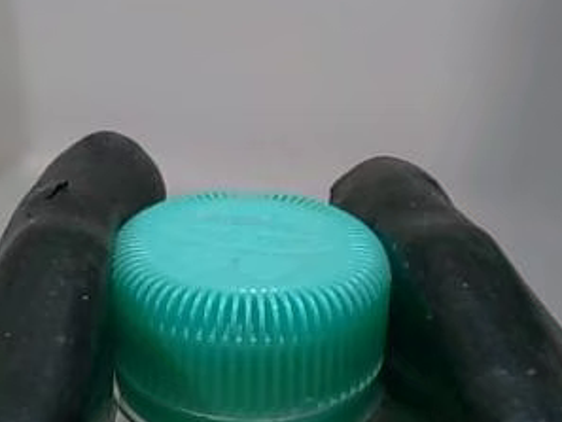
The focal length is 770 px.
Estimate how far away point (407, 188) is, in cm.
8.7
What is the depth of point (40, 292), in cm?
6.6
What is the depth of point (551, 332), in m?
0.06
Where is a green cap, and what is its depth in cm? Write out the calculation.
Pixel: (250, 296)
Edges: (116, 323), (385, 323)
Apparent size = 385 − 116 = 269 px
Physical size ≈ 2.5 cm
Distance = focal length × physical size / apparent size = 770 × 2.5 / 269 = 7.2 cm
